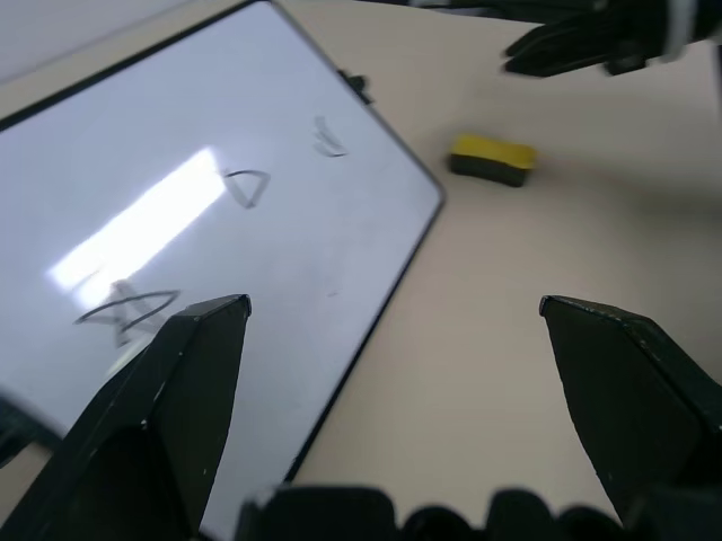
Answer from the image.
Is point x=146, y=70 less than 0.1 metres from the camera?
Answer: No
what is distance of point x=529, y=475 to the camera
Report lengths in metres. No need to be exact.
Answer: About 0.21 metres
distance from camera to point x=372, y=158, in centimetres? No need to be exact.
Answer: About 31 centimetres
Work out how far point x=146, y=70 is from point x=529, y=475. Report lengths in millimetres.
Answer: About 283 millimetres
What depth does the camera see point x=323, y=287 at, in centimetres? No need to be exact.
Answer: About 25 centimetres
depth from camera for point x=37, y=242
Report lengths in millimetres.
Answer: About 179 millimetres
